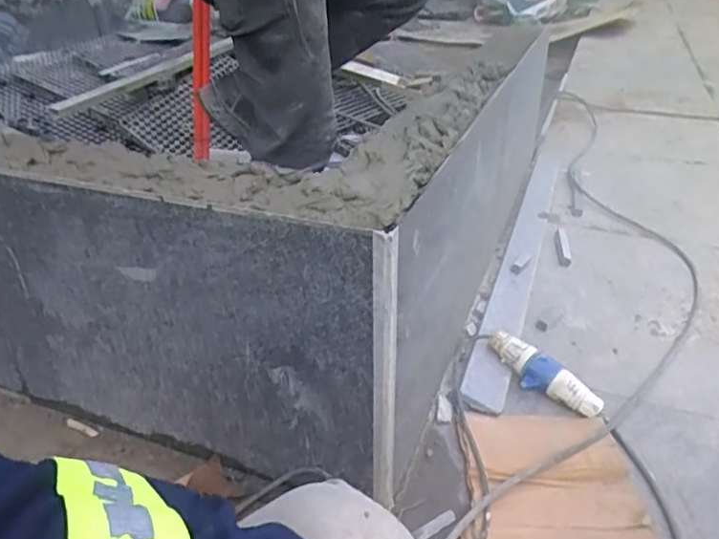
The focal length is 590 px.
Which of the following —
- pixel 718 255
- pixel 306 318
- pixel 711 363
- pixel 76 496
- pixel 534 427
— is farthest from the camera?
pixel 718 255

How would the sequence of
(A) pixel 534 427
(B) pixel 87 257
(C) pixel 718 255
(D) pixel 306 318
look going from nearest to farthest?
1. (D) pixel 306 318
2. (B) pixel 87 257
3. (A) pixel 534 427
4. (C) pixel 718 255

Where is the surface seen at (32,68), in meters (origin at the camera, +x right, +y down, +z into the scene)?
(-1.367, -0.840, 2.445)

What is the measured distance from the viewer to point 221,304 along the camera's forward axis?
66.4cm

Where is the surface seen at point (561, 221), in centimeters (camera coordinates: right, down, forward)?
(50.9, -12.2, 148.3)

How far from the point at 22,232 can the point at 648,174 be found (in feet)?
5.47

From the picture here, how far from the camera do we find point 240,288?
0.64 meters

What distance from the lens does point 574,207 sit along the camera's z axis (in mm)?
1524

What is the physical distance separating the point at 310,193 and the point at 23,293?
0.45 meters

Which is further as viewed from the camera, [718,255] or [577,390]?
[718,255]

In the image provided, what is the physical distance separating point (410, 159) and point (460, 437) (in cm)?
40.3

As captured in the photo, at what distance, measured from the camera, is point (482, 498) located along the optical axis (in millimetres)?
734

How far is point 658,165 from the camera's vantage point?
6.020ft

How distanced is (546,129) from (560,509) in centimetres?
168.8

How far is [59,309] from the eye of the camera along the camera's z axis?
77.6cm

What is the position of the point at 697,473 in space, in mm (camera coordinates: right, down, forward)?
(464, 280, 811)

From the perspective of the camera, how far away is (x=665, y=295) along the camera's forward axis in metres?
1.19

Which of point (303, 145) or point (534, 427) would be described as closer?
point (534, 427)

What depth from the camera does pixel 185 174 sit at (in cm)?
73.8

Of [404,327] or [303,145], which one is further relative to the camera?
[303,145]

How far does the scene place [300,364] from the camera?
0.67 metres

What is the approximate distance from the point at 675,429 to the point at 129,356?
78.7 cm

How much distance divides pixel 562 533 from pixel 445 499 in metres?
0.14
